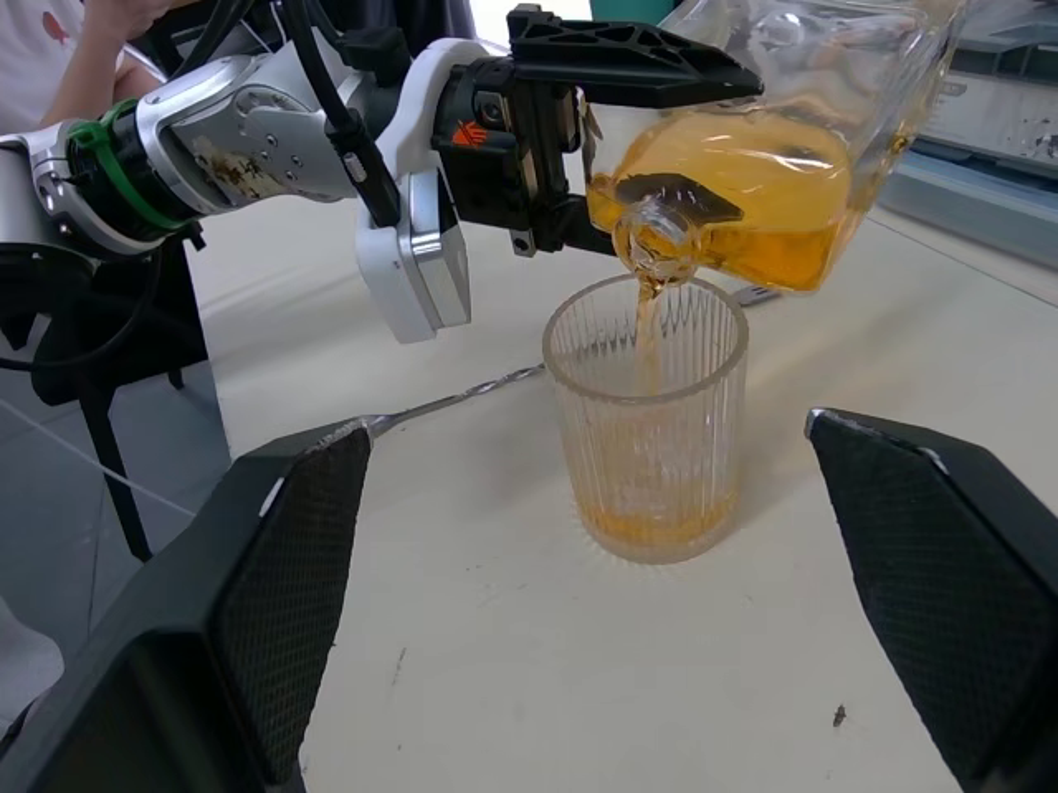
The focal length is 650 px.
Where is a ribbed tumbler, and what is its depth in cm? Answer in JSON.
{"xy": [648, 413], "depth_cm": 19.8}
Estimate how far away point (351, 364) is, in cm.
37.7
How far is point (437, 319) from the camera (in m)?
0.233
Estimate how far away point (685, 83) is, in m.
0.186
